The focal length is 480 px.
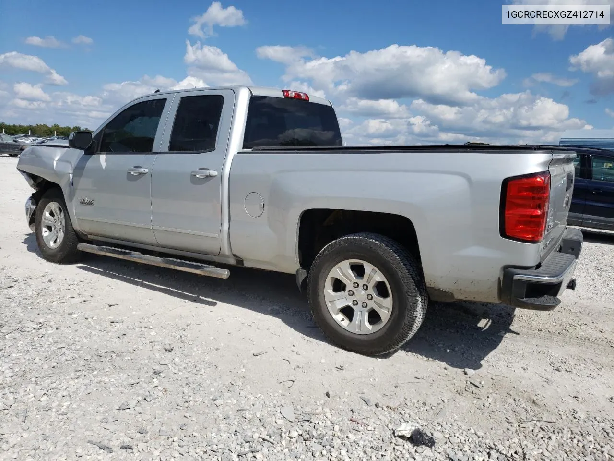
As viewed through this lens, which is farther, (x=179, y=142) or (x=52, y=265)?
(x=52, y=265)

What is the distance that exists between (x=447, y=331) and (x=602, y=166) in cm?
668

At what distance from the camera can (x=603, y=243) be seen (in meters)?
8.77

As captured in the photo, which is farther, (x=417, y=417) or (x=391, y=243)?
(x=391, y=243)

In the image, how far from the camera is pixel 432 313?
456cm

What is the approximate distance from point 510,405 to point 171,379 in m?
2.14

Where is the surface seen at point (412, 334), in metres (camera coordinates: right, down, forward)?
(0.74, 0.74, 3.42)

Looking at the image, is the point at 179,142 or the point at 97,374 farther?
the point at 179,142

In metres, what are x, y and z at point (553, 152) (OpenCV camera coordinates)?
(1.63, -0.51, 3.21)

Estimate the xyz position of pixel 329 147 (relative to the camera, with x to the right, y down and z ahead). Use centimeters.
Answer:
(18, -65, 381)

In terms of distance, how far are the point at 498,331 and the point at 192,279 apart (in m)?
3.22

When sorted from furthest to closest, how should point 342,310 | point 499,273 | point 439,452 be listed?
1. point 342,310
2. point 499,273
3. point 439,452

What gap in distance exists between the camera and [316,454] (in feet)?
8.07

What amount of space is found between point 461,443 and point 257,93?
3.37 m

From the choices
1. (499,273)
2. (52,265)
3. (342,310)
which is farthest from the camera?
(52,265)

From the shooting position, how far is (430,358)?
143 inches

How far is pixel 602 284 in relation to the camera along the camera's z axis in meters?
5.74

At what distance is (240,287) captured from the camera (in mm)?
5180

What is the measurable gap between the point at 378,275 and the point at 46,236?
15.0 feet

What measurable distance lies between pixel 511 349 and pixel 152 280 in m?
3.69

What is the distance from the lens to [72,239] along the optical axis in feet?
18.9

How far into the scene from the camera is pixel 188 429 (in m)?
2.62

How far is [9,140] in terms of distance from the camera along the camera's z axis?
29453mm
